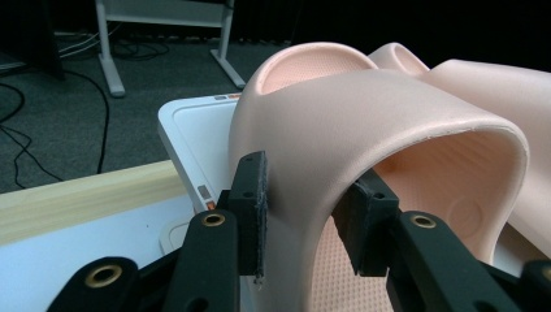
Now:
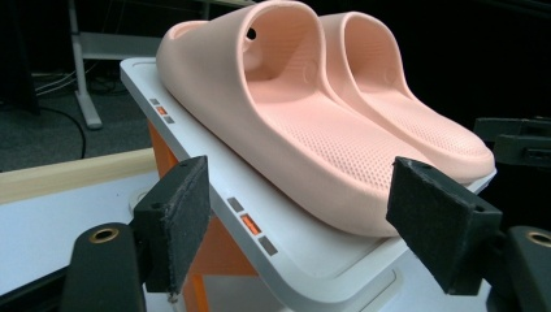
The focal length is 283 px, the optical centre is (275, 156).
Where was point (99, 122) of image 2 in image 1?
[122, 90]
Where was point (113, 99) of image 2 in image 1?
[136, 64]
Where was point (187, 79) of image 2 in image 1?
hidden
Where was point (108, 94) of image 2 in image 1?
[131, 58]
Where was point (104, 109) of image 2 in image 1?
[127, 75]
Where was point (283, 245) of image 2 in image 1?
out of view
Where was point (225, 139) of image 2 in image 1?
hidden
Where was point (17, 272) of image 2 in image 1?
out of view
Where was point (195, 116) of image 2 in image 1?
hidden
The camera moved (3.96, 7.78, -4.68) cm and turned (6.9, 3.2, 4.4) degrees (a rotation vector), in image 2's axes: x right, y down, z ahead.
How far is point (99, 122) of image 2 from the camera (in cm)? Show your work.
In image 1: (122, 90)
Lens distortion: small
Corrected for the turn = (122, 90) rotated by (-6.9, -3.2, -4.4) degrees = (101, 136)
Disparity in y = 136 - 122 = 14 px
Pixels from centre = 136 - 156 = -20 px
Depth = (focal length * move down - pixels from centre * move ahead) / disparity = (283 * 7.78 - (-20) * (-4.68)) / 14 = (2201.74 - 93.6) / 14 = 2108.14 / 14 = 150.6 cm
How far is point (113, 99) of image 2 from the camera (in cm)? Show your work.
In image 1: (136, 64)
Lens distortion: small
Corrected for the turn = (136, 64) rotated by (-6.9, -3.2, -4.4) degrees = (115, 110)
Disparity in y = 110 - 99 = 11 px
Pixels from centre = 110 - 156 = -46 px
Depth = (focal length * move down - pixels from centre * move ahead) / disparity = (283 * 7.78 - (-46) * (-4.68)) / 11 = (2201.74 - 215.28) / 11 = 1986.46 / 11 = 180.6 cm
